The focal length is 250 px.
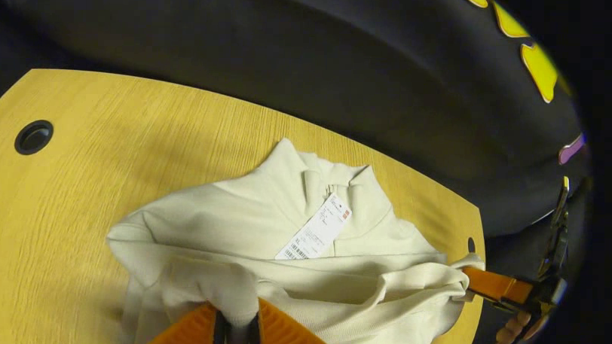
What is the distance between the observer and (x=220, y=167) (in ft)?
0.67

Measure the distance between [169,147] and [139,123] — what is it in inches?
1.72

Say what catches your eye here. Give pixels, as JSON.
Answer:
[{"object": "light wooden counter", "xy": [62, 226]}, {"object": "cream knitted garment", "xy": [243, 226]}]

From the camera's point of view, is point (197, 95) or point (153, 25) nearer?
point (153, 25)

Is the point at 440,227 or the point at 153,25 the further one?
the point at 440,227

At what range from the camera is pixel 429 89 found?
22.7 centimetres

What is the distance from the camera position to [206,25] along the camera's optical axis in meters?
0.16

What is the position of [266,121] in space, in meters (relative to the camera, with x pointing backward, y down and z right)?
(-0.258, -0.063, -0.041)

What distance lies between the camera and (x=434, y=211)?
36.2 centimetres

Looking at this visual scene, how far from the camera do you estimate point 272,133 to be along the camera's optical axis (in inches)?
9.99

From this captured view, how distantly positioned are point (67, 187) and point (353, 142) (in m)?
0.33

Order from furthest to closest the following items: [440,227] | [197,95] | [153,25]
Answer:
[440,227], [197,95], [153,25]

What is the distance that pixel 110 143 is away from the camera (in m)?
0.16

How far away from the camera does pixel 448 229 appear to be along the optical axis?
0.36 metres

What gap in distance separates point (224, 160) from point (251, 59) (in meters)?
0.12

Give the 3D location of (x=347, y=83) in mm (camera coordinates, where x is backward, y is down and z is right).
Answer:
(-234, -103, 48)

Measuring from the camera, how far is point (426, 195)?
0.37m

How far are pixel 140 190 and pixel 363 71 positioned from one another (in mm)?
238
